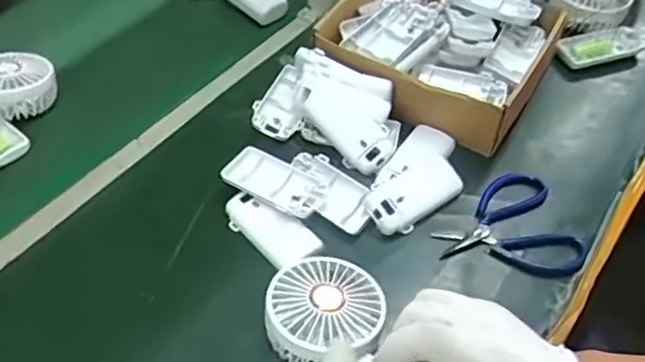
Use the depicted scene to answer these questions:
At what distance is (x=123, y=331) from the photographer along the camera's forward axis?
49.9cm

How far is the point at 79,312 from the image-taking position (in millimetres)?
499

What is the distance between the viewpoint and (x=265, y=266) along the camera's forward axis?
53.0 cm

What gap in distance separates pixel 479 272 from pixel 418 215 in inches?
2.84

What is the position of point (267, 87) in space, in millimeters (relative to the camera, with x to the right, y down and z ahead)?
(-57, -97, 646)

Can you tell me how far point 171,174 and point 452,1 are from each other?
356mm

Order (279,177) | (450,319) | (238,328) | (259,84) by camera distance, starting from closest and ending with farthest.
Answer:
(450,319) → (238,328) → (279,177) → (259,84)

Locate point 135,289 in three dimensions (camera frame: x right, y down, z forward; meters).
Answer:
(-0.155, 0.090, 0.515)

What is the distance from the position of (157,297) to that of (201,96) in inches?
9.63

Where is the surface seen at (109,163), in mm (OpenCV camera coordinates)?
(-210, -17, 616)

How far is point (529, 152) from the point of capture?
0.64m

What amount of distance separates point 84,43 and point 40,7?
80mm

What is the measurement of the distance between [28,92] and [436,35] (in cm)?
42.2

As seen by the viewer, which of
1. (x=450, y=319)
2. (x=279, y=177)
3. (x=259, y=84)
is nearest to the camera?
(x=450, y=319)

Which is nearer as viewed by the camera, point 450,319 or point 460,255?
point 450,319

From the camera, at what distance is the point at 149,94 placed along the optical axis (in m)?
0.78

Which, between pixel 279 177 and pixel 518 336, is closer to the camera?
pixel 518 336

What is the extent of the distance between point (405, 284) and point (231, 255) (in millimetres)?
151

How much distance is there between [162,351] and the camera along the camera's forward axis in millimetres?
490

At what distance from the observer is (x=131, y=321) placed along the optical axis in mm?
503

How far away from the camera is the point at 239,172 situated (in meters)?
0.56

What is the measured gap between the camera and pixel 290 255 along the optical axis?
1.772ft

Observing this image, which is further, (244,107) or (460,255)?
(244,107)
